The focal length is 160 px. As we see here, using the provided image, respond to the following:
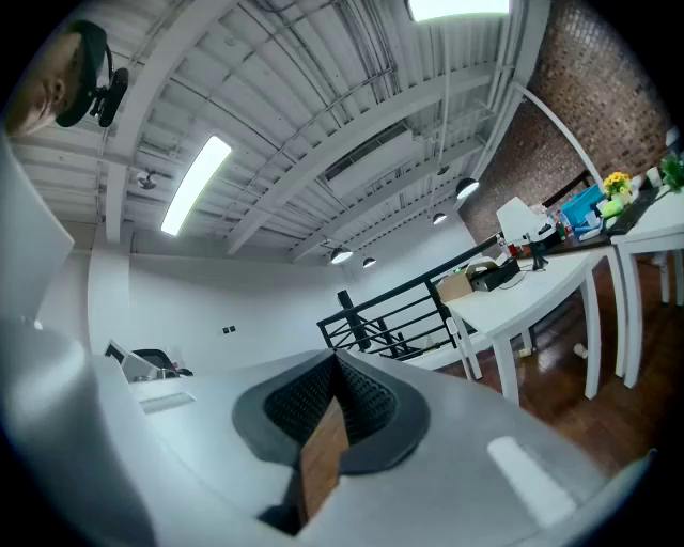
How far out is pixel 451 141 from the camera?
8.045ft

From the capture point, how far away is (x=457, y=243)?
5.457 meters

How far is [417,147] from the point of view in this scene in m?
1.985

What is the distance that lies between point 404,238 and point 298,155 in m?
5.411

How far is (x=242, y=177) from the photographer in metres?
1.752

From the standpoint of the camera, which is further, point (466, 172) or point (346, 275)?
point (346, 275)

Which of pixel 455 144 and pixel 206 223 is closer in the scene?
pixel 206 223

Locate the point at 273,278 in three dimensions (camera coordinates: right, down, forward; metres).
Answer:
(-1.481, 0.207, 3.483)

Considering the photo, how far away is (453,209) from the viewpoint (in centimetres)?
542.6

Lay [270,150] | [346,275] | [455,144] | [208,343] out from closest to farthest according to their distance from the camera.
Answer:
[270,150] < [208,343] < [455,144] < [346,275]

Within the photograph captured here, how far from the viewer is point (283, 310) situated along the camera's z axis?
335.2 cm

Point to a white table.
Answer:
(556, 279)

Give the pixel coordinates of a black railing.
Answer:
(398, 313)

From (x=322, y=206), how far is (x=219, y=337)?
297.5cm

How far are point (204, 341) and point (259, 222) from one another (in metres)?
1.950

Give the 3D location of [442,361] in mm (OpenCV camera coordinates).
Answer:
(1102, 979, 1391)

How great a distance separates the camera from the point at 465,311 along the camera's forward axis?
66.6cm

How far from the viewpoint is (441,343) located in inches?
57.57

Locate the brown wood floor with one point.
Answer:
(604, 390)

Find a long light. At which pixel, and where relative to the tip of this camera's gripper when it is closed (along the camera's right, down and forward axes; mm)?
(197, 185), offset (-1150, -740, 868)

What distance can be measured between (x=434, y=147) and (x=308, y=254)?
14.518ft
